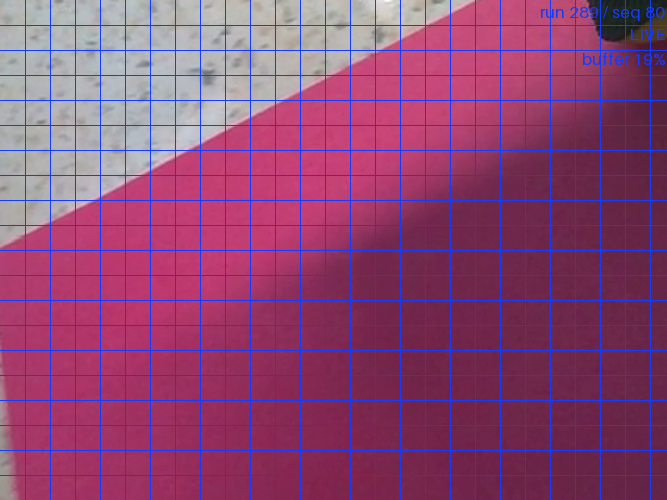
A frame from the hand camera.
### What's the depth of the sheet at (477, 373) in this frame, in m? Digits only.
0.109

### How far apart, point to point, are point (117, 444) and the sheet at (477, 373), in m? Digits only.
0.086

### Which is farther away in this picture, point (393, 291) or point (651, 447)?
point (393, 291)

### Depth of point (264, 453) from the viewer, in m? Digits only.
0.130

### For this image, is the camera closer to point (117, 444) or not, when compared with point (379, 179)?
no

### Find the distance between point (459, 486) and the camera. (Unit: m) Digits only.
0.109

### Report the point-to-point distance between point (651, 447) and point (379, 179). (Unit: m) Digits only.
0.056

